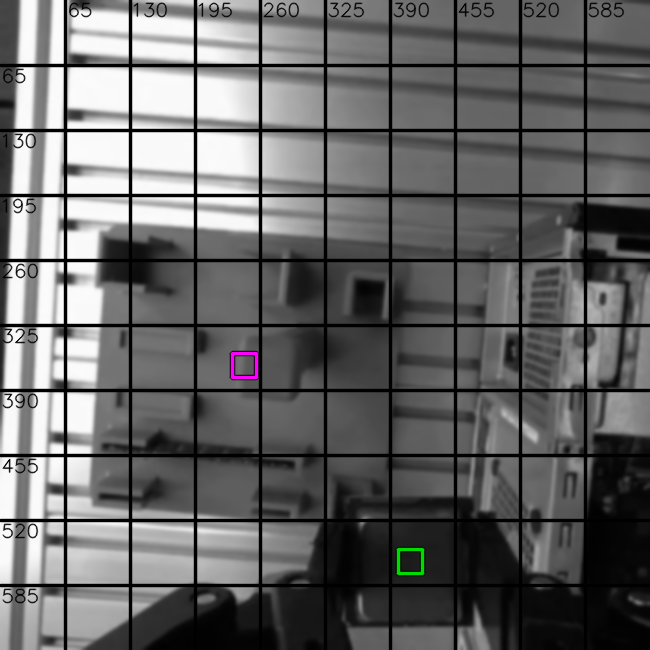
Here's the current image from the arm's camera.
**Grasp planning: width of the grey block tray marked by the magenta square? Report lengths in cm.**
21.7 centimeters

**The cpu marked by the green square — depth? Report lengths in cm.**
15.0 centimeters

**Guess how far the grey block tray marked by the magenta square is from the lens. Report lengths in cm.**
25.4 centimeters

